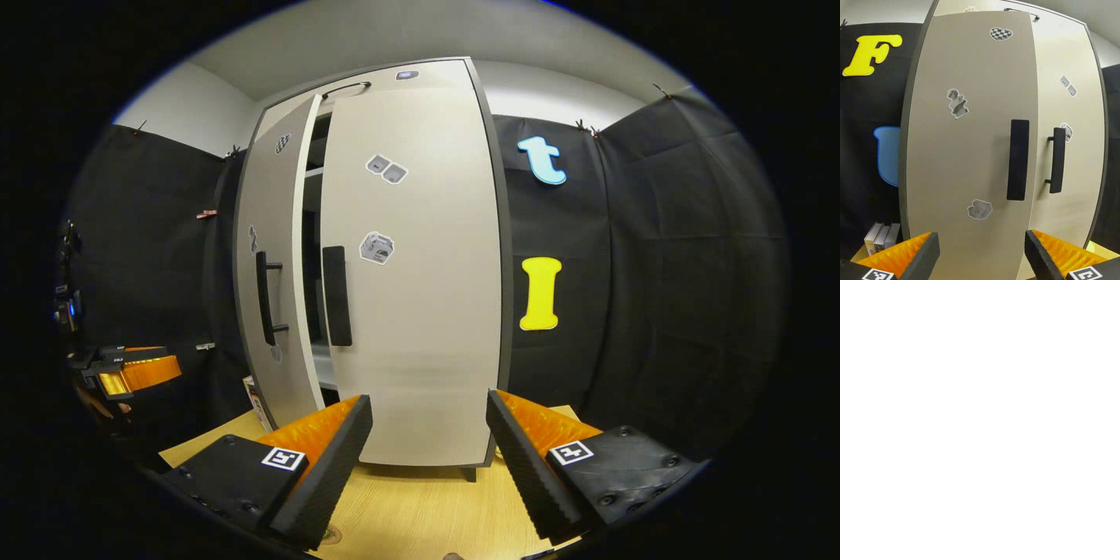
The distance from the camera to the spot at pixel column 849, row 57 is 673 mm.
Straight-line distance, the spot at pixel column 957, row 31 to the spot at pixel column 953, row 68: 121 mm.
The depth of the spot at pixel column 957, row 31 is 353 mm.
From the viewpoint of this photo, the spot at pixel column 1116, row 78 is 944 mm away.
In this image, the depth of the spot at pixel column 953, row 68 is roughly 346 mm.
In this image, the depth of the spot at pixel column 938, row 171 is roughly 335 mm.
